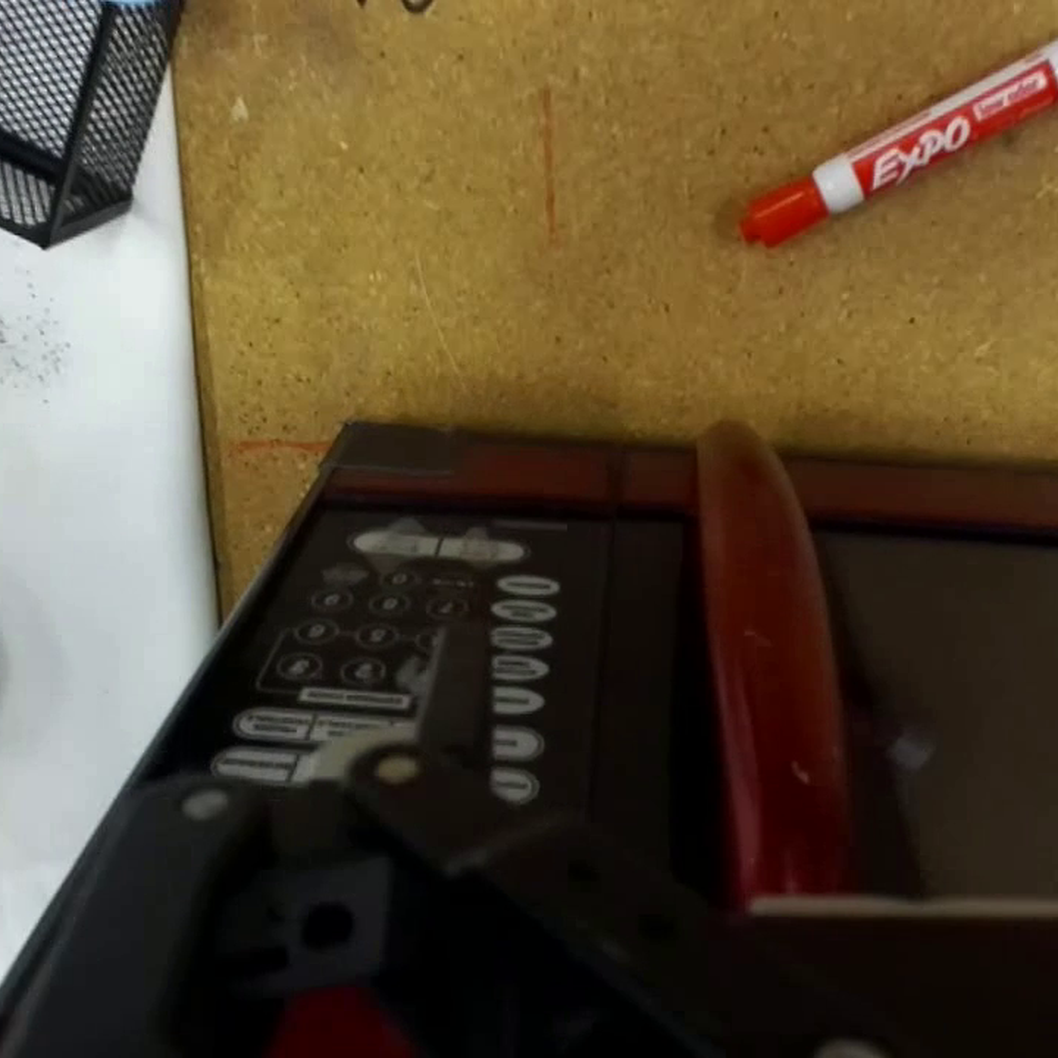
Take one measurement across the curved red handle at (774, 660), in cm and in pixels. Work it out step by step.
Actual size ≈ 2.5 cm
Edges: (711, 667), (834, 655)
Size in the image = √((834 − 711)² + (667 − 655)²) = 124 px
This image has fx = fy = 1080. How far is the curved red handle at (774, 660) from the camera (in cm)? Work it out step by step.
Depth = focal length × actual size / size in the image = 1080 × 2.5 / 124 = 21.8 cm
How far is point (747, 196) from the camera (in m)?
0.368
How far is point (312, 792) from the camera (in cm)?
11.9
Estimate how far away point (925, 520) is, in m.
0.345
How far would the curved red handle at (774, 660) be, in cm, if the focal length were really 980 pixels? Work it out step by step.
Depth = focal length × actual size / size in the image = 980 × 2.5 / 124 = 19.8 cm
